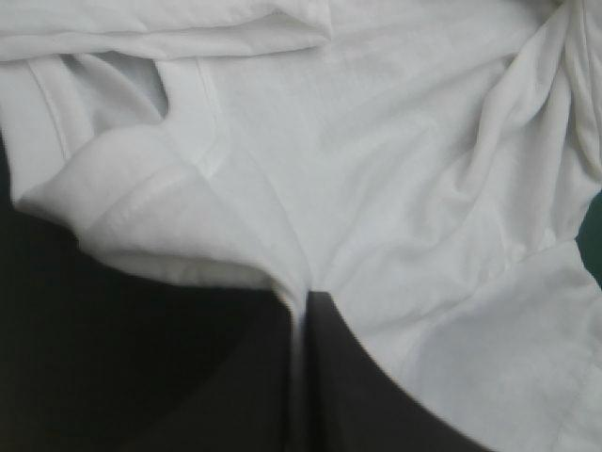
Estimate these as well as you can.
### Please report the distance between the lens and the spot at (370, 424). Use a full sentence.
In this image, the depth of the spot at (370, 424) is roughly 64 millimeters.

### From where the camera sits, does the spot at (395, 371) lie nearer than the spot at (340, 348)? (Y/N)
N

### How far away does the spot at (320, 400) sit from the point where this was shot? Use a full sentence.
The camera sees the spot at (320, 400) at a depth of 75 millimeters.

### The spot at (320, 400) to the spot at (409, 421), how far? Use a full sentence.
The straight-line distance between the spot at (320, 400) and the spot at (409, 421) is 15 millimeters.

